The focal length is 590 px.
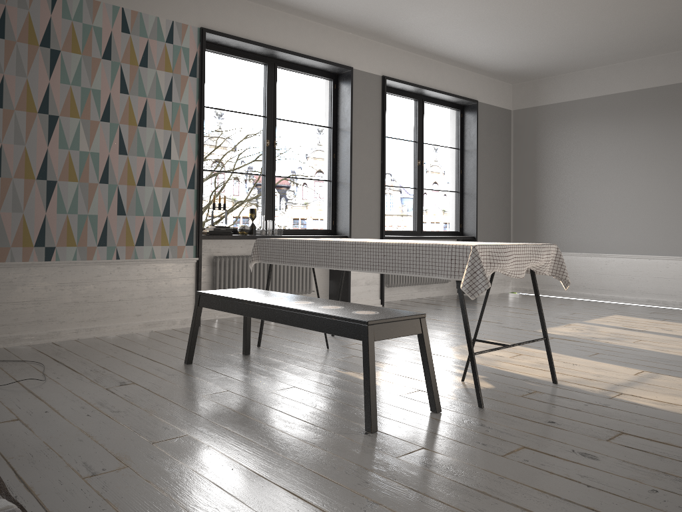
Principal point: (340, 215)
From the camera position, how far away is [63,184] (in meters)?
4.44

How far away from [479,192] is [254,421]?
597cm

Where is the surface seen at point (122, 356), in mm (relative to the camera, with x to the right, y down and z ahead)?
(-1444, 927, 3888)

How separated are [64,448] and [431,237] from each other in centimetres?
553

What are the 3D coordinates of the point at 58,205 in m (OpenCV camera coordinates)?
(-2.11, -0.07, 4.41)

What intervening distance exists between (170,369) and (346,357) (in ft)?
3.73

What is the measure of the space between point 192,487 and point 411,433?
953 mm

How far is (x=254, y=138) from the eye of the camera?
4231 centimetres

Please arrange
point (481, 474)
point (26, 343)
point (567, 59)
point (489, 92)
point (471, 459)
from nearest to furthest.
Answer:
point (481, 474)
point (471, 459)
point (26, 343)
point (567, 59)
point (489, 92)

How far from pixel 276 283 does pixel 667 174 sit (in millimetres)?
4773

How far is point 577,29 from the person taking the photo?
20.3 ft

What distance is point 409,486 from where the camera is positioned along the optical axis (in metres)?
1.96

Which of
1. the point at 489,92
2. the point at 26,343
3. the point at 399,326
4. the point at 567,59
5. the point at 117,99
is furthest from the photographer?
the point at 489,92

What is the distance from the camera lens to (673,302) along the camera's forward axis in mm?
6863

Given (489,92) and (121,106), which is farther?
(489,92)

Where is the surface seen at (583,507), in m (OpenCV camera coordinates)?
(0.75, 0.90, 1.82)

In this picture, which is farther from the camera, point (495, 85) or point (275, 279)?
point (495, 85)

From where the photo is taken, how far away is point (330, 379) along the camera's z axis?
3346mm

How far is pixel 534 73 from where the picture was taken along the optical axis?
7952 millimetres

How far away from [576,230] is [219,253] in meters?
4.78

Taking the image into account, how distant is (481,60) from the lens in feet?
24.2

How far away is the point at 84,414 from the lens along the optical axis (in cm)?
268

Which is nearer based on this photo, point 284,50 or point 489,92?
point 284,50
